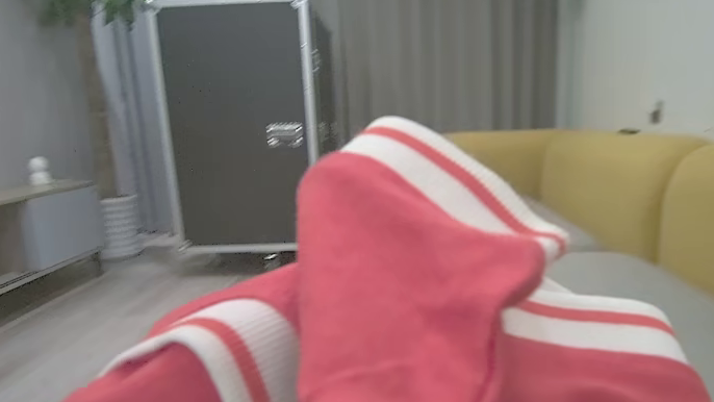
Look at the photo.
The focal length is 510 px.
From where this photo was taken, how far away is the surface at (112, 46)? About 3.536 metres from the camera.
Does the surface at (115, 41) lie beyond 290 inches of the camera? nope
